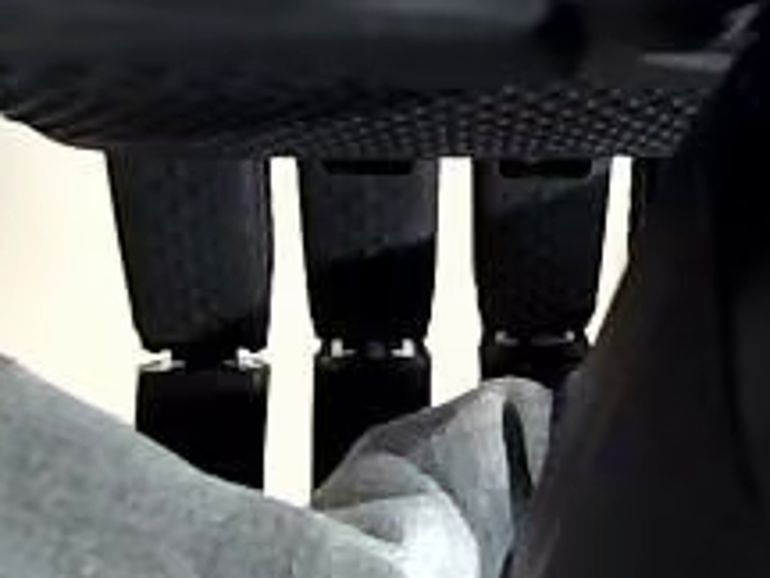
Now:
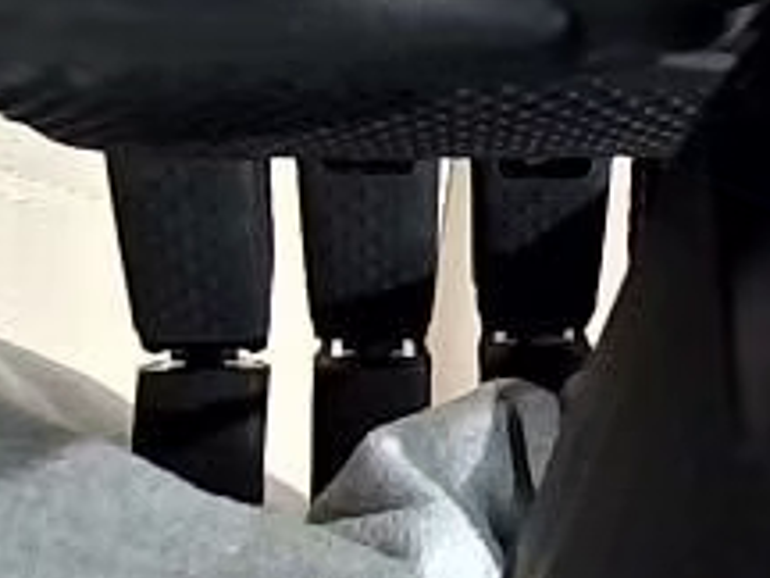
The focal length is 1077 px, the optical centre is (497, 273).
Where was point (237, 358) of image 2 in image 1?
on the gripper
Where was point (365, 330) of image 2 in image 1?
on the gripper
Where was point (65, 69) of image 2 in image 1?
on the gripper
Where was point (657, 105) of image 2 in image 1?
on the gripper
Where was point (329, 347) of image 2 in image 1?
on the gripper
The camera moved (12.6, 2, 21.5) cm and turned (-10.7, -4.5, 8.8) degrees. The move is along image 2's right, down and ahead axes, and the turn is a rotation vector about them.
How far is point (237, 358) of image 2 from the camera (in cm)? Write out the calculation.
Match in image 1: it moves with the camera, so can't triangulate
Depth: about 15.3 cm
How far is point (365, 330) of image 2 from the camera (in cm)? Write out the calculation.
Match in image 1: it moves with the camera, so can't triangulate
Depth: about 15.2 cm
